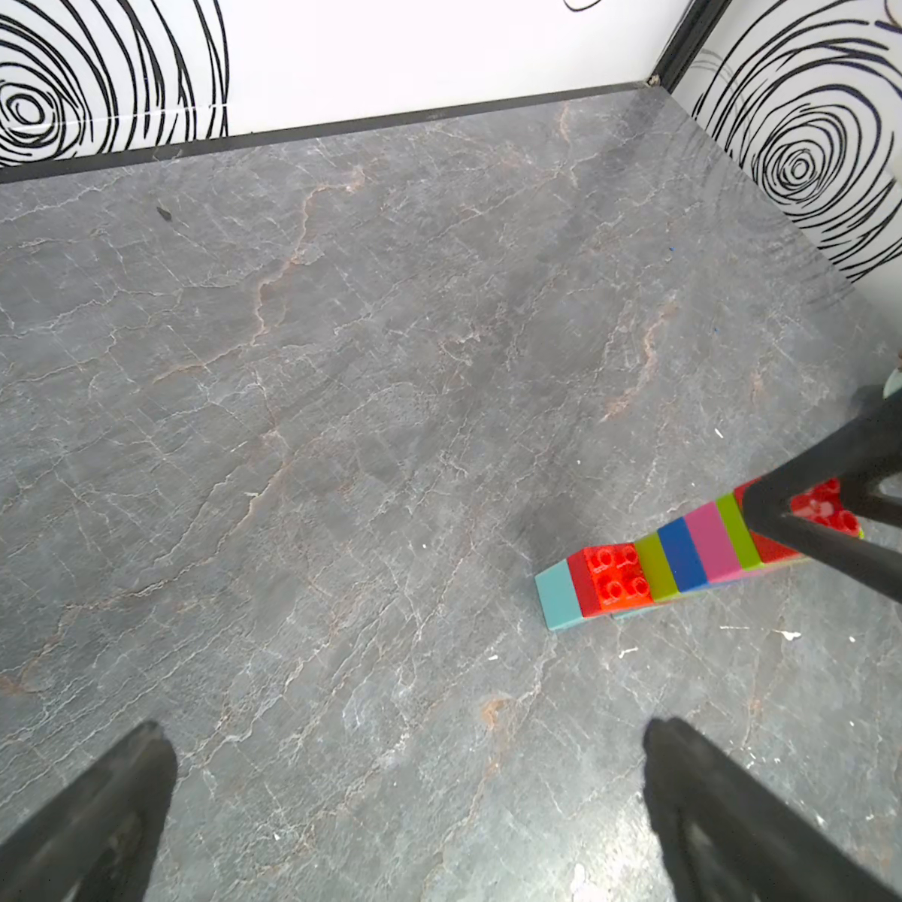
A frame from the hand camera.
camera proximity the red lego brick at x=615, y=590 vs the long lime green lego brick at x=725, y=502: the long lime green lego brick
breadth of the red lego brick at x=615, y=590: 3.5 cm
